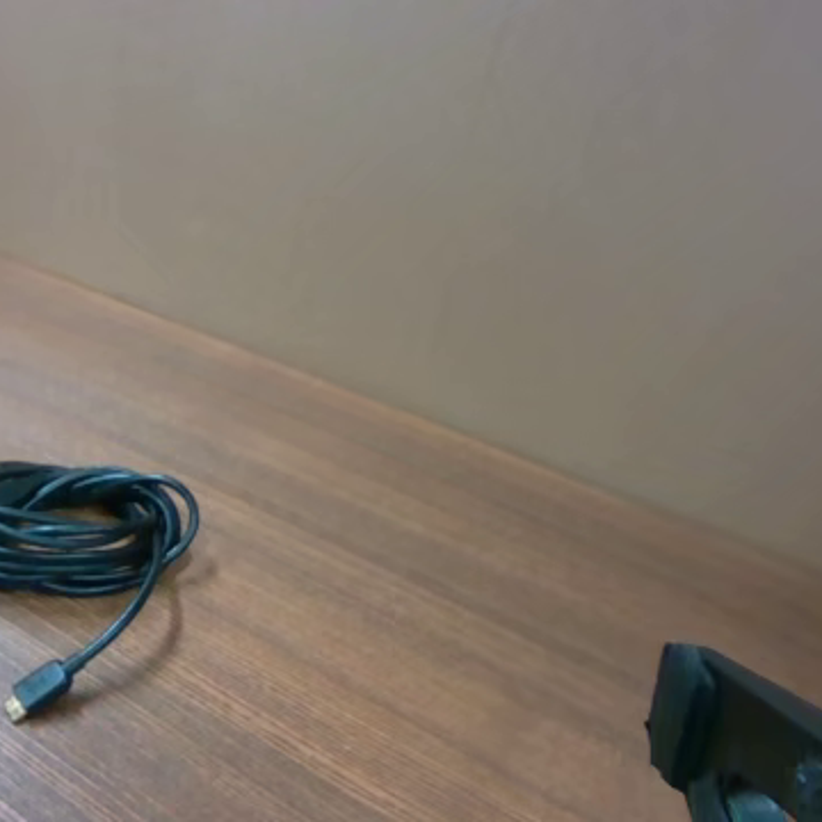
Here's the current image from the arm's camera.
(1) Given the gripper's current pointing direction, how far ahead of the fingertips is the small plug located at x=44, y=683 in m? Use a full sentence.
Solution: The small plug located at x=44, y=683 lies ahead of the gripper tips, along the gripper axis, by 0.159 m.
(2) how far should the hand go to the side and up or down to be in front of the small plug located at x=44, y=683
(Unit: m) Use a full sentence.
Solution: For a straight-on approach to the small plug located at x=44, y=683, shift the end effector 0.113 m left and 0.160 m down.
